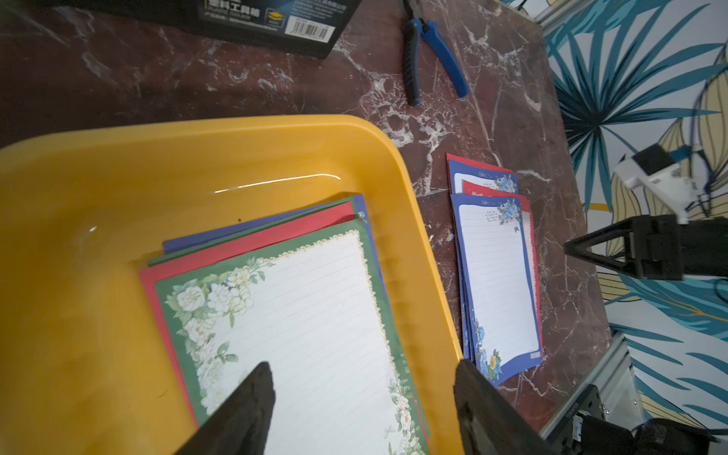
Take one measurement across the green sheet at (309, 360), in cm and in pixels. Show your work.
Physical size: about 17.6 cm
Edges: (189, 397), (397, 333)
Apparent size = sqrt((397 - 189)^2 + (397 - 333)^2) = 218 px
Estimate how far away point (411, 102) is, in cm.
33.0
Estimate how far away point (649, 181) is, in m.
0.297
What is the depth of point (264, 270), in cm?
21.0
